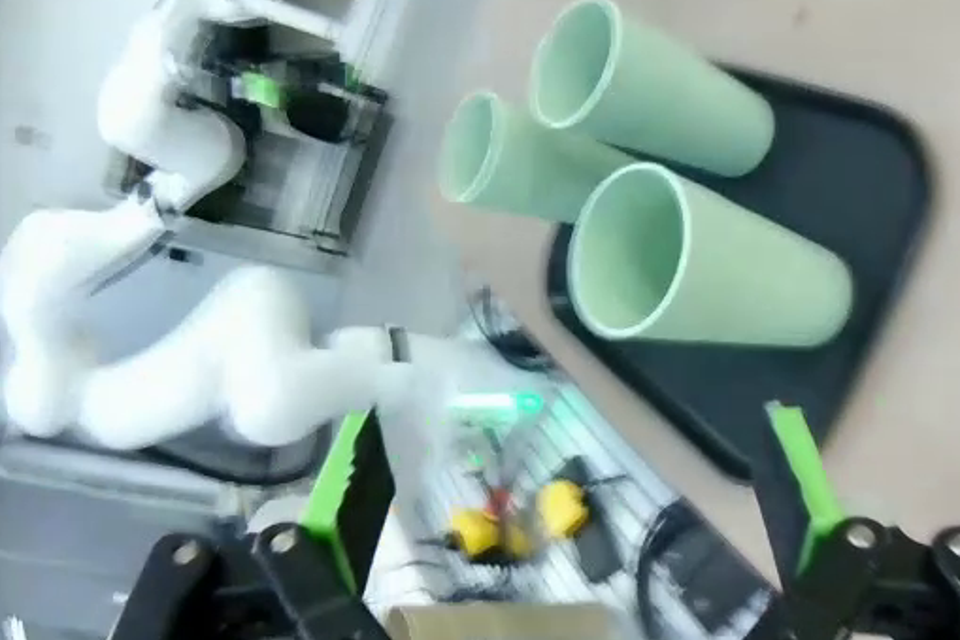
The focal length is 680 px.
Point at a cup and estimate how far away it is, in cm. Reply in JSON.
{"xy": [759, 284], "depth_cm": 33.2}
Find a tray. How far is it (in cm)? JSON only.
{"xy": [842, 176], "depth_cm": 41.6}
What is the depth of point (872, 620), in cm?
8.6
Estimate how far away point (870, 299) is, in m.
0.381
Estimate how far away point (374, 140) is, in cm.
399.9
